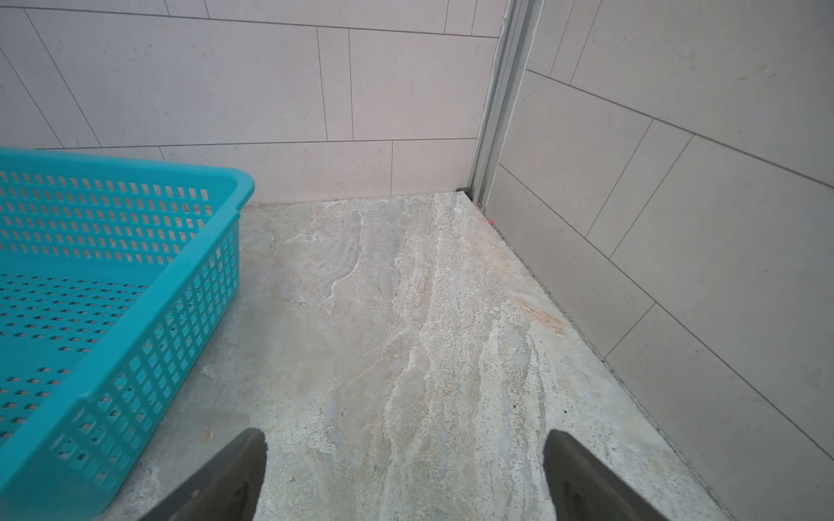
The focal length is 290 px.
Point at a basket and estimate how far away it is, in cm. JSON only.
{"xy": [120, 232], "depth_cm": 29.8}
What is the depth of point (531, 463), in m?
0.213
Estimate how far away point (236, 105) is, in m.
0.371
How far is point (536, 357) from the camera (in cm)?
27.8
